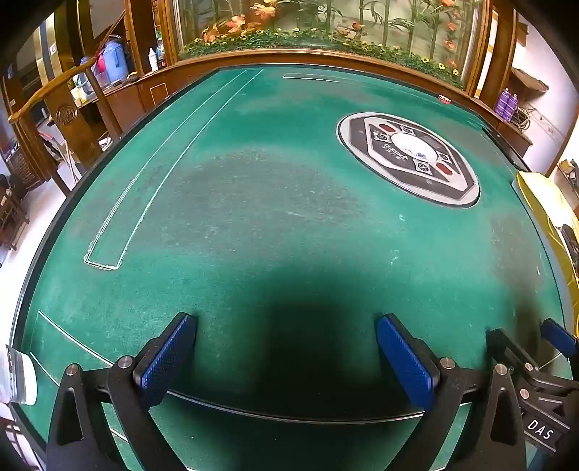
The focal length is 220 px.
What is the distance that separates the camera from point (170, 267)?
13.2 centimetres

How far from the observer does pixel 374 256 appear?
5.38 inches

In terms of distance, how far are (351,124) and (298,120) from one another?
67 mm

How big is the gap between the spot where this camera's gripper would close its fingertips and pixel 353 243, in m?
0.061

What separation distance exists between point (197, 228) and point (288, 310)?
86 millimetres

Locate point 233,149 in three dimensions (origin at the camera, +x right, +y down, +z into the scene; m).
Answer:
(-0.052, -0.101, 0.203)

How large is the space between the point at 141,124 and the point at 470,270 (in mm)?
450

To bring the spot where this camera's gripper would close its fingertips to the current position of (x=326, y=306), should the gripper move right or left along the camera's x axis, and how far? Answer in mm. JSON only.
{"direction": "right", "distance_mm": 23}

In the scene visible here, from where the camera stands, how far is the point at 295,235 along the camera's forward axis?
0.146 m

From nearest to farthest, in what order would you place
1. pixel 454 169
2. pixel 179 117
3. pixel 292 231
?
pixel 292 231 → pixel 454 169 → pixel 179 117

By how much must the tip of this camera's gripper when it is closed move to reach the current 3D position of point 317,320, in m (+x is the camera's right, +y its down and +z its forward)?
(0.017, 0.003, -0.015)

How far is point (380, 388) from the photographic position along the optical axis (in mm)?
94

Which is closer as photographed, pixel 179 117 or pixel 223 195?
pixel 223 195

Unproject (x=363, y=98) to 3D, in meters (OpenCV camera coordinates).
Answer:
(0.135, -0.262, 0.303)

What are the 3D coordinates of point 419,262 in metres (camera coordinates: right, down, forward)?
(0.092, 0.008, 0.134)

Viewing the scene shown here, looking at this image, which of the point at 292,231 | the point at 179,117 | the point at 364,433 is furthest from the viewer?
the point at 179,117

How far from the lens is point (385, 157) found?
0.199 m

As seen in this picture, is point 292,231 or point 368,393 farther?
point 292,231

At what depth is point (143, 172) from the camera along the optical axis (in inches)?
7.54

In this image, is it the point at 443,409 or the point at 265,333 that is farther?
the point at 265,333

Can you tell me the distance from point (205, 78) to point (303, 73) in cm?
23.9

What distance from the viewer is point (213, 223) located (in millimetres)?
152

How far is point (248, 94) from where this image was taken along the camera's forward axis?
0.989 ft

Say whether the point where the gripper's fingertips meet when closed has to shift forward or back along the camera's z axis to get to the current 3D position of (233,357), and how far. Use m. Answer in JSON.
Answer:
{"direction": "back", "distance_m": 0.026}

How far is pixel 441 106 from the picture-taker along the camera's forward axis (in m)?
0.358

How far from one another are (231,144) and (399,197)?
17.2cm

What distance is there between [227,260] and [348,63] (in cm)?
124.1
